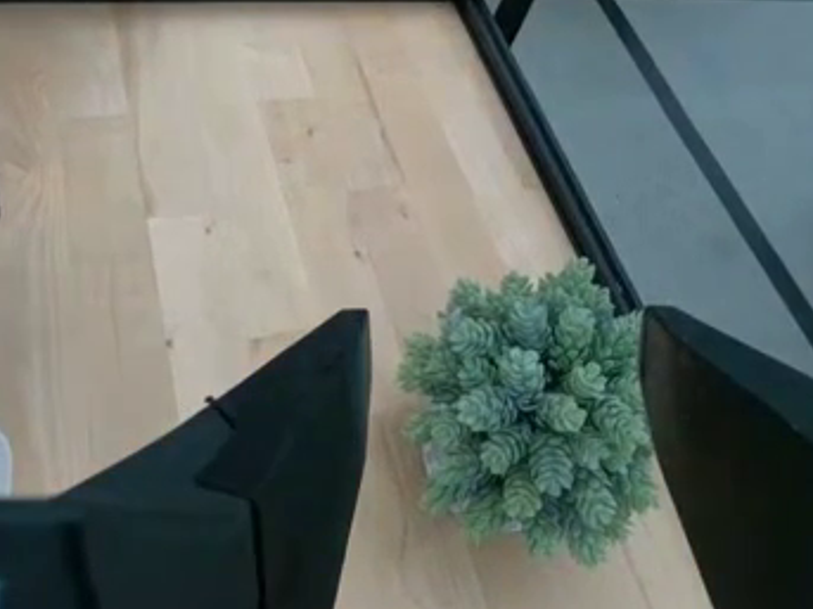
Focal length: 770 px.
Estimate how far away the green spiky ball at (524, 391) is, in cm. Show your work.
Physical size ≈ 14.6 cm
Endpoints: (512, 273), (541, 553)
Size in the image = √((541 - 512)² + (553 - 273)²) = 281 px
Distance = focal length × physical size / size in the image = 770 × 14.6 / 281 = 40.0 cm
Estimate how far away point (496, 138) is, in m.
0.64
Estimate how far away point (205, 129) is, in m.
0.56
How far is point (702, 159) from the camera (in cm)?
199.9
